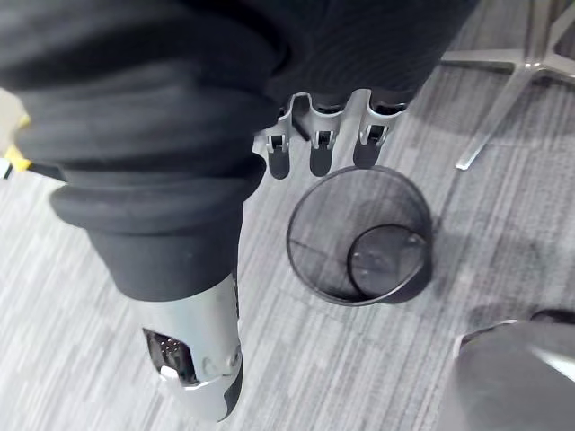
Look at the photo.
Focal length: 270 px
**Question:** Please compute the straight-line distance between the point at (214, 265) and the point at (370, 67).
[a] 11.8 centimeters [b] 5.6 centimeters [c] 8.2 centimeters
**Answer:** b

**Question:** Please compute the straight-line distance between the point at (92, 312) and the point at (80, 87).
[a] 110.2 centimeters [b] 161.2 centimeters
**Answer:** b

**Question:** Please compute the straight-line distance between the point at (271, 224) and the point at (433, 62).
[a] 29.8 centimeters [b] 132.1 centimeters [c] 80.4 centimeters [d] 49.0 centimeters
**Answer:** c

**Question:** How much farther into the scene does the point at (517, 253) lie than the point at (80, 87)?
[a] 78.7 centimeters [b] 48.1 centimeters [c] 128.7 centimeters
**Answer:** b

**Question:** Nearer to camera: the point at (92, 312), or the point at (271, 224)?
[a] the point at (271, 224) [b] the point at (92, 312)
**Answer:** a

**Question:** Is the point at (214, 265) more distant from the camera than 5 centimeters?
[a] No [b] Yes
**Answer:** b

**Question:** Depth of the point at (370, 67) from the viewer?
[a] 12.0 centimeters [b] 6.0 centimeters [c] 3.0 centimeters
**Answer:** b

